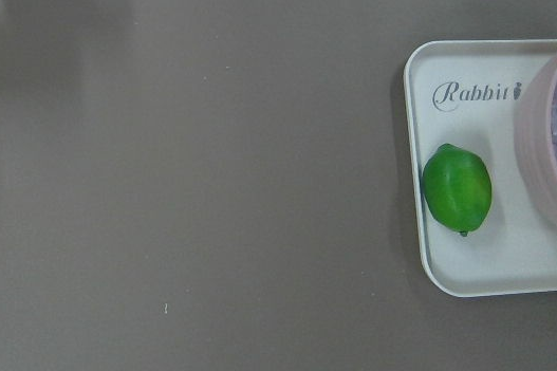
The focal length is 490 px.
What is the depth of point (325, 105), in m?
0.437
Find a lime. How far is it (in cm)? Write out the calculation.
Location: (457, 186)
Edge pixels: (440, 223), (473, 153)
Size in the image = sqrt((473 - 440)^2 + (223 - 153)^2) = 77 px
Real size ≈ 6.2 cm
Distance from the camera = focal length * real size / size in the image = 490 * 6.2 / 77 = 39.5 cm
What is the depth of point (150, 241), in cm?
40.5
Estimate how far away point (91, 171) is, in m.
0.410
